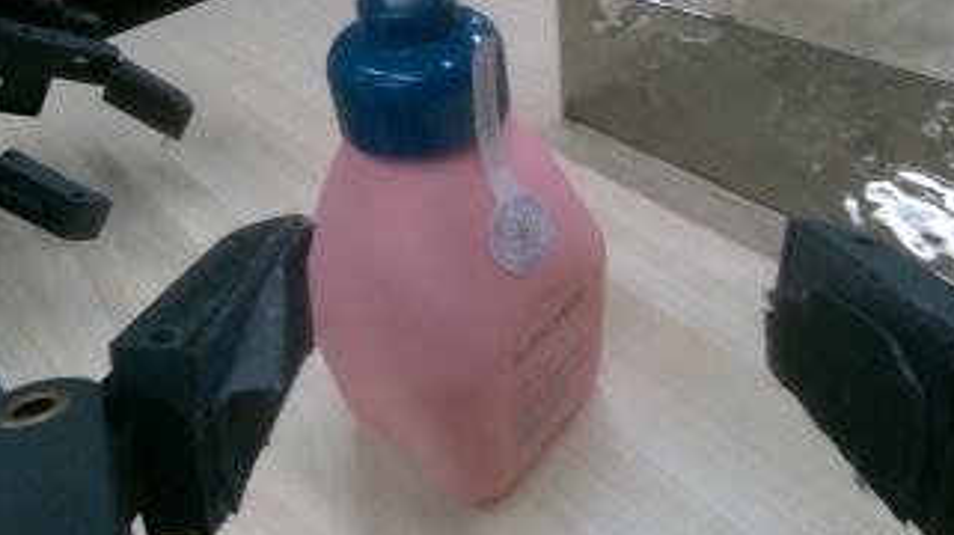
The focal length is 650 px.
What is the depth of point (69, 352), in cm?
25.1
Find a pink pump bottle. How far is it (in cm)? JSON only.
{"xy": [456, 251], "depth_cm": 13.9}
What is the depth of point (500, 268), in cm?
14.2
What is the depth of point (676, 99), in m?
0.28
